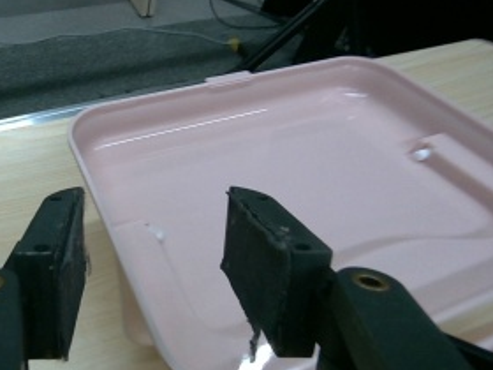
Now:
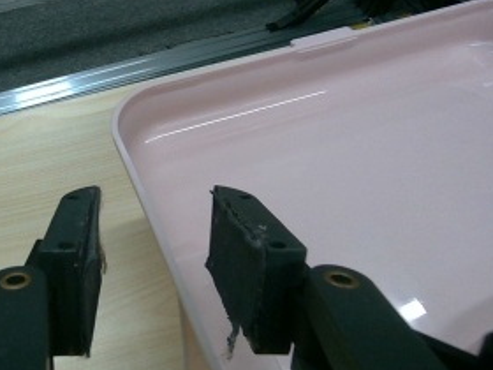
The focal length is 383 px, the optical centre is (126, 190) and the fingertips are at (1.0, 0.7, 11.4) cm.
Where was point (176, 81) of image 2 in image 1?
[117, 104]
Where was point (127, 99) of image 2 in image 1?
[79, 116]
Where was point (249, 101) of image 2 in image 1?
[176, 121]
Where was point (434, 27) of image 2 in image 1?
[307, 75]
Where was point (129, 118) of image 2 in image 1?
[81, 131]
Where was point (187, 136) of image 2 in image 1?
[129, 145]
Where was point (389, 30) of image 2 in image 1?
[276, 75]
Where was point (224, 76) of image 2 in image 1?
[155, 102]
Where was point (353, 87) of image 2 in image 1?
[256, 113]
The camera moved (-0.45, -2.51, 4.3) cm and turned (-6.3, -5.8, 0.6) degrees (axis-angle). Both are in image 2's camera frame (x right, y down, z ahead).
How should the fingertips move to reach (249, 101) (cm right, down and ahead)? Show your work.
In image 1: (176, 121)
Lens distortion: small
With the camera's turn undone = (176, 121) rotated by (6.3, 5.8, -0.6) degrees = (217, 74)
Shift in x = 217 − 249 = -32 px
Pixels from centre = 217 − 126 = 91 px
Depth = (focal length × move right − pixels from centre × move ahead) ÷ shift = (383 × (-0.45) − 91 × 4.3) ÷ (-32) = (-172.35 − 391.3) ÷ (-32) = -563.65 ÷ (-32) = 17.6 cm
Right of the camera = (x − centre x) × depth ÷ focal length = (249 − 126) × 17.6 ÷ 383 = 5.7 cm
Down from the camera = (y − centre y) × depth ÷ focal length = (101 − 190) × 17.6 ÷ 383 = -4.1 cm
Offset = (right, down, depth) − fingertips = (5.7, -4.1, 17.6) − (1.0, 0.7, 11.4) = (4.7, -4.8, 6.2) cm
Between the fingers? no
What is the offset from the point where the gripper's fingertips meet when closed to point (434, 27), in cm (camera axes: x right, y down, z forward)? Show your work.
In image 1: (307, 75)
Lens distortion: small
With the camera's turn undone = (307, 75) rotated by (6.3, 5.8, -0.6) degrees = (365, 17)
Shift in x = 365 − 434 = -69 px
Pixels from centre = 365 − 126 = 239 px
Depth = (focal length × move right − pixels from centre × move ahead) ÷ shift = (383 × (-0.45) − 239 × 4.3) ÷ (-69) = (-172.35 − 1027.7) ÷ (-69) = -1200.05 ÷ (-69) = 17.4 cm
Right of the camera = (x − centre x) × depth ÷ focal length = (434 − 126) × 17.4 ÷ 383 = 14.0 cm
Down from the camera = (y − centre y) × depth ÷ focal length = (27 − 190) × 17.4 ÷ 383 = -7.4 cm
Offset = (right, down, depth) − fingertips = (14.0, -7.4, 17.4) − (1.0, 0.7, 11.4) = (13.0, -8.1, 6.0) cm
Between the fingers? no
